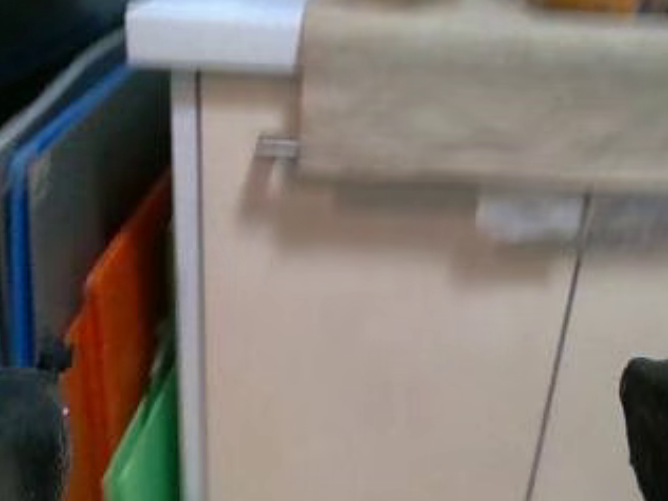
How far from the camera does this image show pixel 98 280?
24.07 inches

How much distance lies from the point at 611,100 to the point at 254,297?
284mm

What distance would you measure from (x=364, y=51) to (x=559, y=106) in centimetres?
12.9

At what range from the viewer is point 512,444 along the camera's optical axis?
27.81 inches

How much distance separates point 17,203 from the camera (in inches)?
20.45

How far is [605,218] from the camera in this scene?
614 mm

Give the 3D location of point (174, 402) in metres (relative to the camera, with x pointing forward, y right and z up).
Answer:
(0.734, -0.138, -0.132)

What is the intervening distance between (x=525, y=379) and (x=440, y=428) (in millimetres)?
80

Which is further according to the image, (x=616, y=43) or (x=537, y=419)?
(x=537, y=419)

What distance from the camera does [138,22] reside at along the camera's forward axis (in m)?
0.561

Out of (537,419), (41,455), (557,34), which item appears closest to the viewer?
(41,455)

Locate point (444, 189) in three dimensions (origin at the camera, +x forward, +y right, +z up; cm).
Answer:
(61.0, 7.7, 4.2)

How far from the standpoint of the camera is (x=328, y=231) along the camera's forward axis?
625 mm

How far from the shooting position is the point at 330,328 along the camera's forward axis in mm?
661

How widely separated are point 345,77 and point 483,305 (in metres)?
0.206

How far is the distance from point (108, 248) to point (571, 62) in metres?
0.351

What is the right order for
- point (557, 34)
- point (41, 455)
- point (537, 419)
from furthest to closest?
point (537, 419) → point (557, 34) → point (41, 455)

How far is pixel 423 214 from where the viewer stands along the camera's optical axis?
2.028ft

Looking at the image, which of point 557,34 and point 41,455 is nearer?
point 41,455

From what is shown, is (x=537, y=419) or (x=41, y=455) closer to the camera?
(x=41, y=455)

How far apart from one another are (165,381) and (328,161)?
272 millimetres

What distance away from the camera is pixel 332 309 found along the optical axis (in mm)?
654

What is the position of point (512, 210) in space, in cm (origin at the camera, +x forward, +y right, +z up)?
(61.1, 12.4, 2.7)
